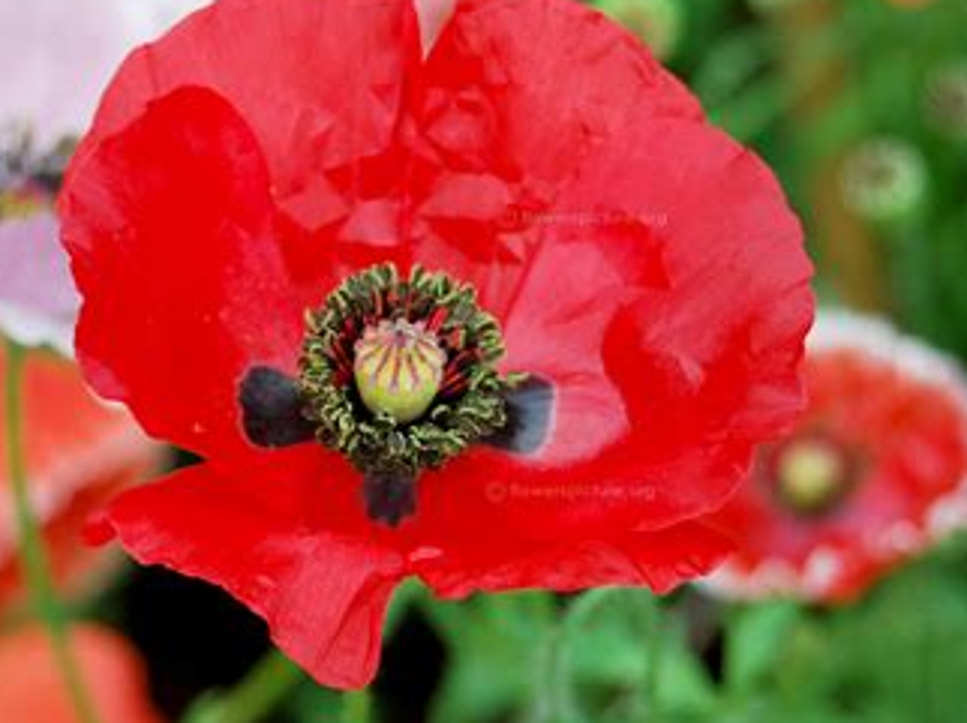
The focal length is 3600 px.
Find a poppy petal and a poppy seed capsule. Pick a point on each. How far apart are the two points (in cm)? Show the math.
Poppy petal: at (650, 337), depth ≈ 35.9 cm
Poppy seed capsule: at (397, 370), depth ≈ 36.8 cm
Gap across the image ≈ 2.6 cm
Depth gap = 36.8 − 35.9 = 0.9 cm
Total distance = √(gap across the image² + depth gap²) = √(2.6² + 0.9²) = 2.8 cm
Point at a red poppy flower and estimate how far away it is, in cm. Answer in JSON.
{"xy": [427, 307], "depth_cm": 37.5}
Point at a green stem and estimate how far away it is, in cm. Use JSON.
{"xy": [46, 583], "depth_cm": 43.1}
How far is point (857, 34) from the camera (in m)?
0.58
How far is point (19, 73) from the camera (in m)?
0.44
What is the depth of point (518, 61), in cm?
35.7
